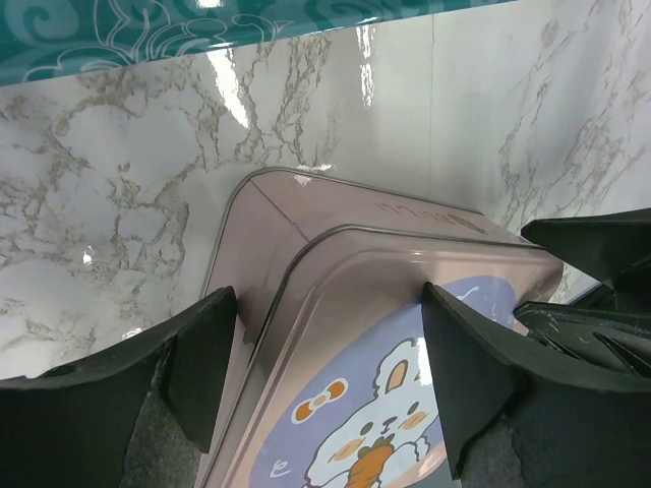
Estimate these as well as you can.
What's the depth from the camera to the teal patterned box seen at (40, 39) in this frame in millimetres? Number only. 107
